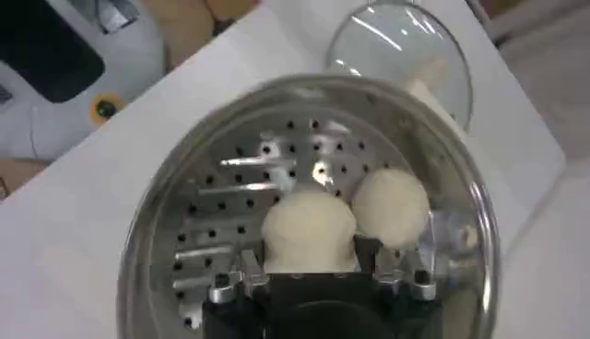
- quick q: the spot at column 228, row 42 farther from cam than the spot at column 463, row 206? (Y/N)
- Y
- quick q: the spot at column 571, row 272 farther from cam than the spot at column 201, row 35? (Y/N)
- N
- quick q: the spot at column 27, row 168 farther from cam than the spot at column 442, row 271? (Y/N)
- Y
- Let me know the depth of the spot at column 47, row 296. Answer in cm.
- It's about 34.1 cm away.
